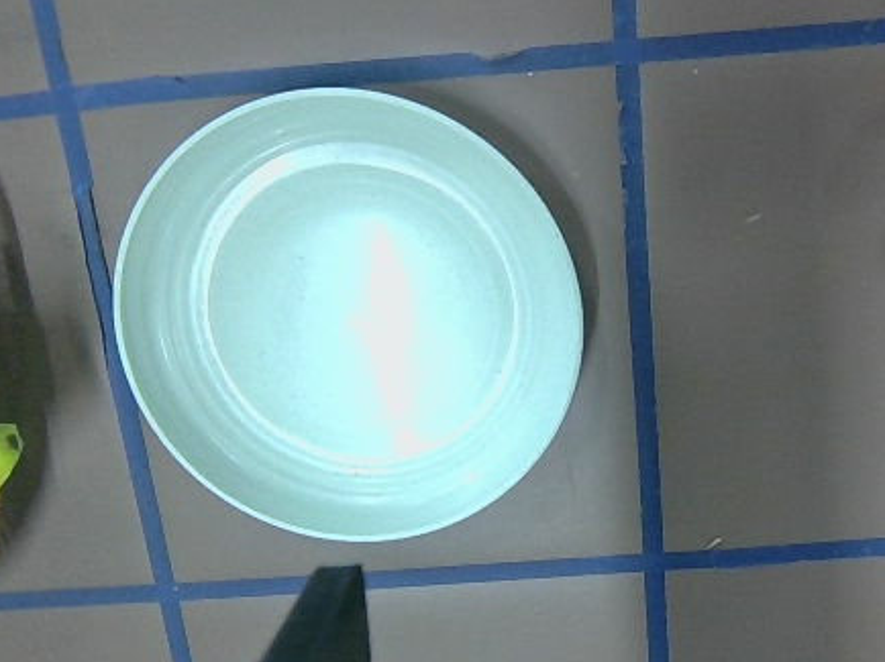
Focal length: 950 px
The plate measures 0.197 m across.
